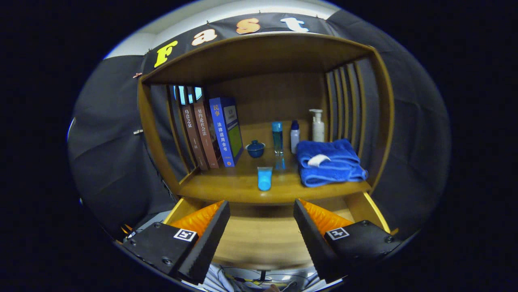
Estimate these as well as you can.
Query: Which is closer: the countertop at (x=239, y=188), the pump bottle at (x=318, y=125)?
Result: countertop
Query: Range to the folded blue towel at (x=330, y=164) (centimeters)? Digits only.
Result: 28.3
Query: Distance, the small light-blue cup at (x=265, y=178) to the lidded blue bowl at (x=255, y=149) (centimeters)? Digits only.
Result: 17.7
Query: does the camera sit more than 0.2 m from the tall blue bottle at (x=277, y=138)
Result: yes
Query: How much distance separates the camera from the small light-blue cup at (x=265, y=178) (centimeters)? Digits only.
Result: 31.4
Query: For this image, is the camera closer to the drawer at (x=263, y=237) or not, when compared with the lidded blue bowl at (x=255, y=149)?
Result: yes
